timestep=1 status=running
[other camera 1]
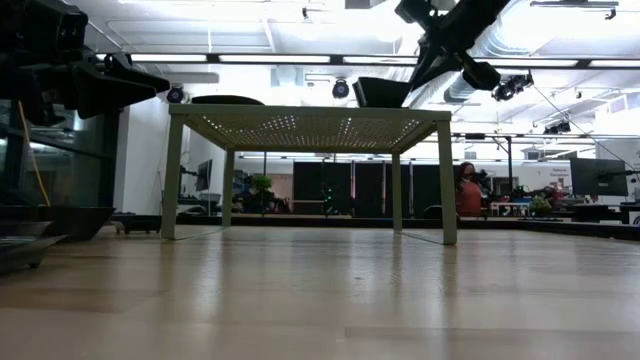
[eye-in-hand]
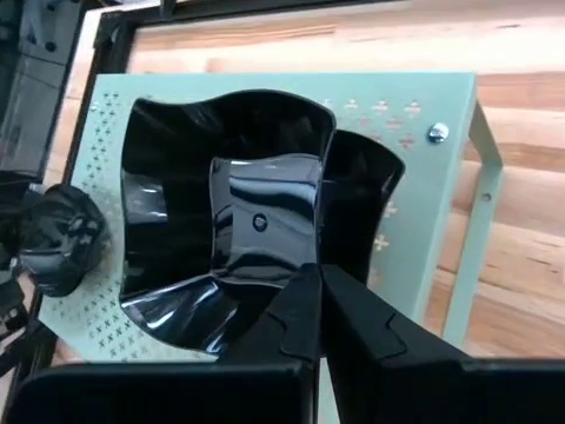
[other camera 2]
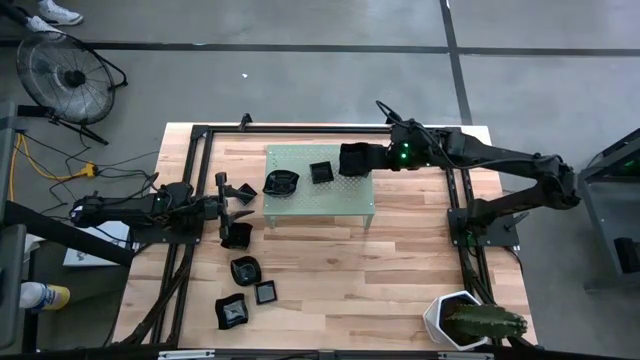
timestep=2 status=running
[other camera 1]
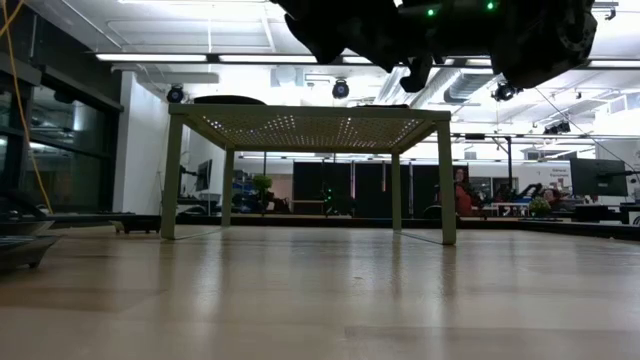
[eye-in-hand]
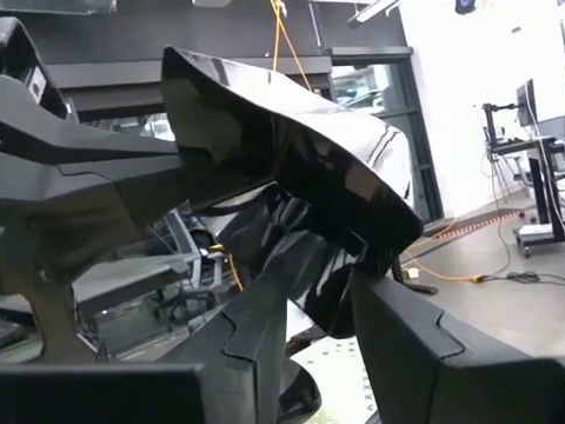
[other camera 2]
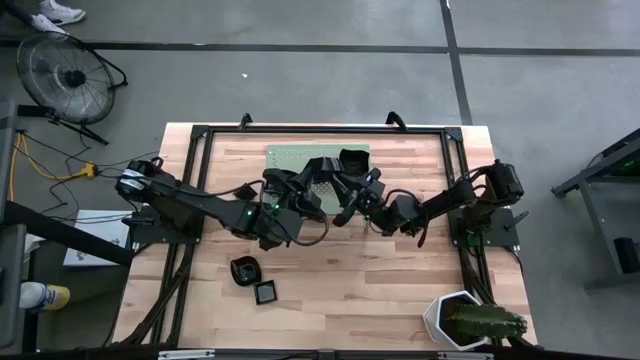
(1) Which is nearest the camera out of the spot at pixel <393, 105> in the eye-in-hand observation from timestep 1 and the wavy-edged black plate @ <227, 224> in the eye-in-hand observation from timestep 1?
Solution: The wavy-edged black plate @ <227, 224> in the eye-in-hand observation from timestep 1.
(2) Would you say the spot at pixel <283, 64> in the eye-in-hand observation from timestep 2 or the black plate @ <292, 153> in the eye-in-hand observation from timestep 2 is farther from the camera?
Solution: The spot at pixel <283, 64> in the eye-in-hand observation from timestep 2.
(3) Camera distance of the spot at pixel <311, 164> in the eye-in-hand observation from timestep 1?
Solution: 0.132 metres.
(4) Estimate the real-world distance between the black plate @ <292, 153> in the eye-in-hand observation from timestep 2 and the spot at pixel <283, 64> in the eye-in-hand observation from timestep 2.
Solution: 4.375 metres.
